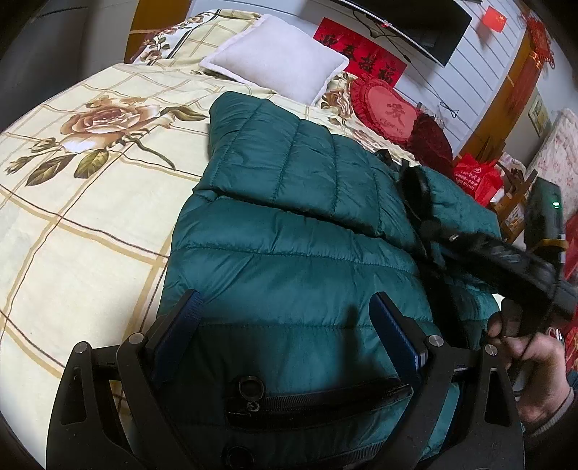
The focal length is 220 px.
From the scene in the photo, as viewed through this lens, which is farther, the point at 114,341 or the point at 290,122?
the point at 290,122

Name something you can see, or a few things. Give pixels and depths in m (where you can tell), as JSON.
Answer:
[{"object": "white pillow", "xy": [278, 58], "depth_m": 0.538}, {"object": "cream floral cover", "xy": [80, 203]}, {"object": "dark green quilted puffer jacket", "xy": [289, 246], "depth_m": 0.145}, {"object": "sleeve", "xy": [459, 203], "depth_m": 0.199}]

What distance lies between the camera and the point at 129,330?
0.095 meters

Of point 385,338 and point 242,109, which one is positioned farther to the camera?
point 242,109

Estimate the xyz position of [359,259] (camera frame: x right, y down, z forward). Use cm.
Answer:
(5.7, 1.8, 16.3)

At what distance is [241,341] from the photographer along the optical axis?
9.7 centimetres

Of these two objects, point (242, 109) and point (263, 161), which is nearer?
point (263, 161)

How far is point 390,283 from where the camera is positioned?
0.158 metres

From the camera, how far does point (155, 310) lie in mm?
110

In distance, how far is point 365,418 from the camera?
0.083 m

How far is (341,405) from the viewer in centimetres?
8.8

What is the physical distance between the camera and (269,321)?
108mm

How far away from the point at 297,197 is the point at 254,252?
2.29 inches

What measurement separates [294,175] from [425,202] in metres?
0.148

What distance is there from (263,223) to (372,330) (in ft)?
0.330

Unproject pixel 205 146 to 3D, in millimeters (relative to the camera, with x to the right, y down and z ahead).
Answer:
(-97, -108, 240)

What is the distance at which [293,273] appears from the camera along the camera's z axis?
0.434ft

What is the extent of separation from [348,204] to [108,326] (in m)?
0.195
